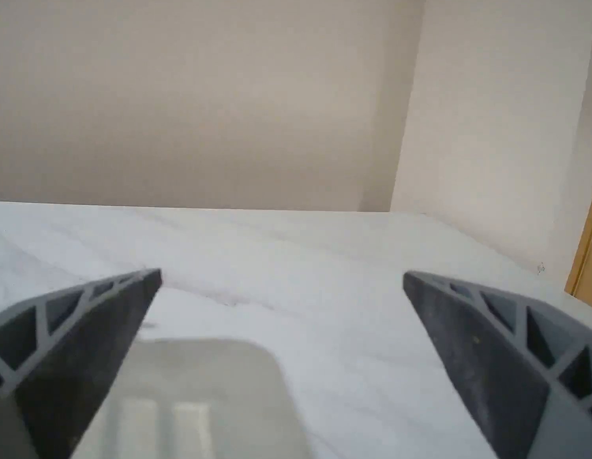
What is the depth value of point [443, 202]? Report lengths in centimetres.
100.4 cm, roughly.
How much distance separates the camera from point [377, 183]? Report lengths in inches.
Roughly 46.3 in.
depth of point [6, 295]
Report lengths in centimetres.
44.4 cm, roughly.
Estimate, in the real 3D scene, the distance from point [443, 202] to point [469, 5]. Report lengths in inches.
Roughly 19.8 in in a straight line.
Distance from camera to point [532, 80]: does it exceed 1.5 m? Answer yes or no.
No.
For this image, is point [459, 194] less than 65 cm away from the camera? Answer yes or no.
No.
